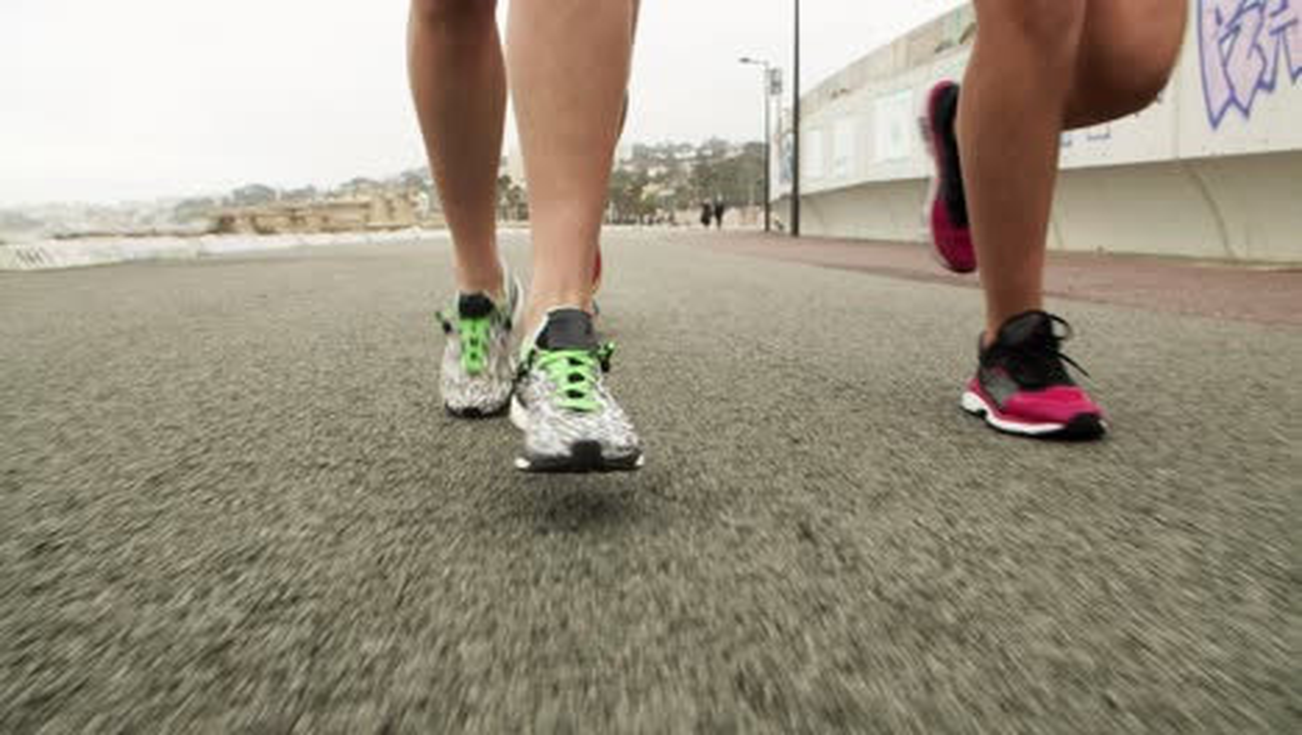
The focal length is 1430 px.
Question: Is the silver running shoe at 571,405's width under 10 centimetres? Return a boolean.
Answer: True

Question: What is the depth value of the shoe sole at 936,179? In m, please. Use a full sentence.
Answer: In this image, the depth of the shoe sole at 936,179 is roughly 1.750 metres.

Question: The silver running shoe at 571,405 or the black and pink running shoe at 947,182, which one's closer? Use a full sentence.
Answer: From the camera's viewpoint, the closer of the black and pink running shoe at 947,182 and the silver running shoe at 571,405 is the silver running shoe.

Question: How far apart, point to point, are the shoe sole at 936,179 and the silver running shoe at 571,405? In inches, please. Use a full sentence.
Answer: A string stretched from the shoe sole at 936,179 to the silver running shoe at 571,405 would measure 28.5 inches.

